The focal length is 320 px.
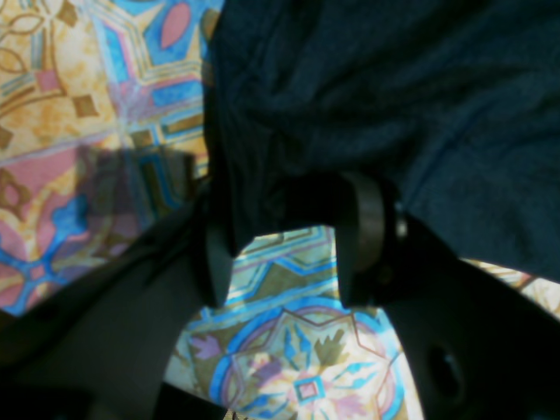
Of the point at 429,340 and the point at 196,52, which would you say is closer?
the point at 429,340

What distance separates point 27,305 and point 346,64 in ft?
0.516

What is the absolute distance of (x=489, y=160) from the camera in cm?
12.8

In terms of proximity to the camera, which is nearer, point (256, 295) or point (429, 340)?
point (429, 340)

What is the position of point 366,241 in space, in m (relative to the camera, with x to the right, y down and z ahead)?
(0.023, 0.008, 0.082)

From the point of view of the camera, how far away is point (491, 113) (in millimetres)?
125

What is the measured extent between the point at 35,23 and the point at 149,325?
0.122 metres

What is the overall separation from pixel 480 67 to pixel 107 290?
148 mm

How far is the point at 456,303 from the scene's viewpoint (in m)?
0.064

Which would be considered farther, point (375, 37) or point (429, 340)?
point (375, 37)

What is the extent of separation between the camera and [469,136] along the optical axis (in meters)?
0.126

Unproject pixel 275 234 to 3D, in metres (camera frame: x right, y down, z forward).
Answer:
(-0.002, 0.010, 0.132)

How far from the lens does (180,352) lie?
0.448 ft

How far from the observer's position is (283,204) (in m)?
0.119

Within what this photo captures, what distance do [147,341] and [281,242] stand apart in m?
0.069

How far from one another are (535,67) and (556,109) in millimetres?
20

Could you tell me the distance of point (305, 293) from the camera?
136 millimetres

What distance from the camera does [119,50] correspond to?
123 mm

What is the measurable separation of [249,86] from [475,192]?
0.101 meters

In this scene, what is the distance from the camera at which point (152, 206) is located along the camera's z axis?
5.08 inches

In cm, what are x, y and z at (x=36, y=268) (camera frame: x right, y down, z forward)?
(-9.5, 2.3, 12.9)
